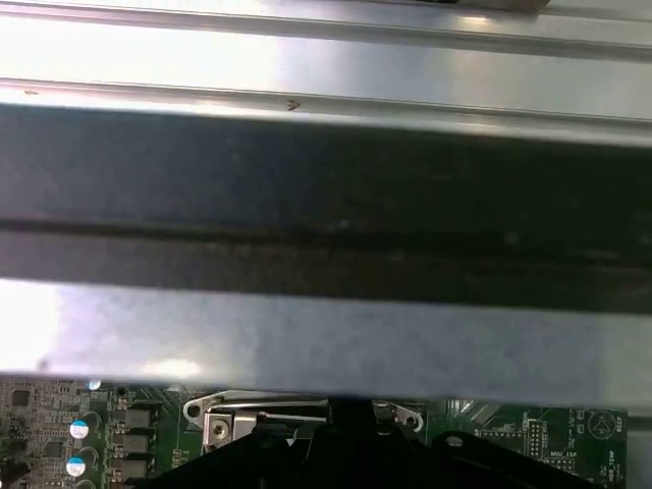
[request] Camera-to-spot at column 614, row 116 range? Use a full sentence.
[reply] The z-distance from the camera to the spot at column 614, row 116 is 213 mm.
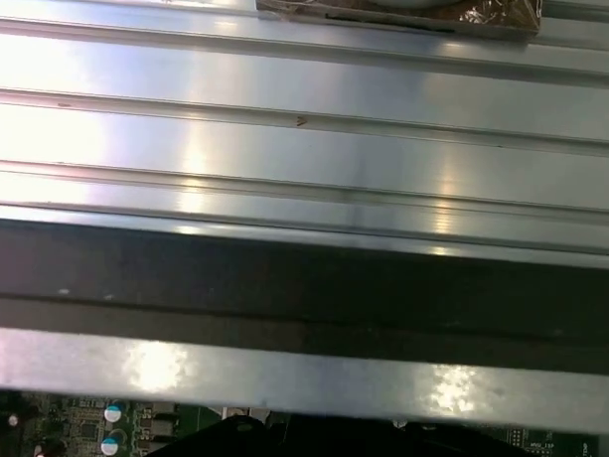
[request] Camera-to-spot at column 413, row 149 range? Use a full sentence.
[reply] The z-distance from the camera to the spot at column 413, row 149 is 229 mm.
